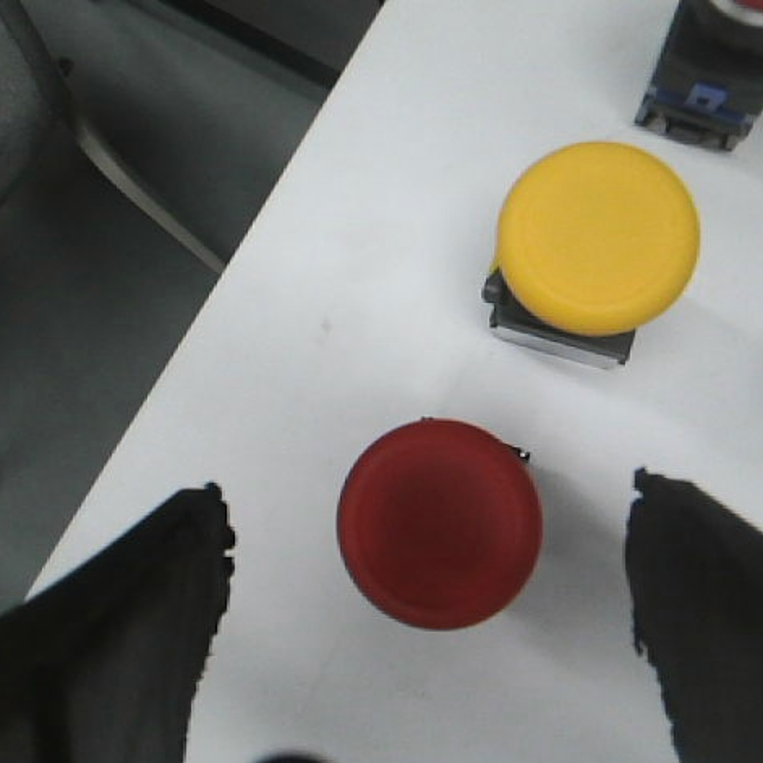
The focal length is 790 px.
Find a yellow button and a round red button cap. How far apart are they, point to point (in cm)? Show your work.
Yellow button: at (598, 219), depth ≈ 15.1 cm
Round red button cap: at (441, 519), depth ≈ 14.6 cm
Gap across the image ≈ 6.3 cm
Depth gap = 15.1 − 14.6 = 0.5 cm
Distance = √(gap across the image² + depth gap²) = √(6.3² + 0.5²) = 6.3 cm
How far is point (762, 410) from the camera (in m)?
0.217
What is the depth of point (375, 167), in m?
0.235
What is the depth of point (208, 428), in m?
0.228
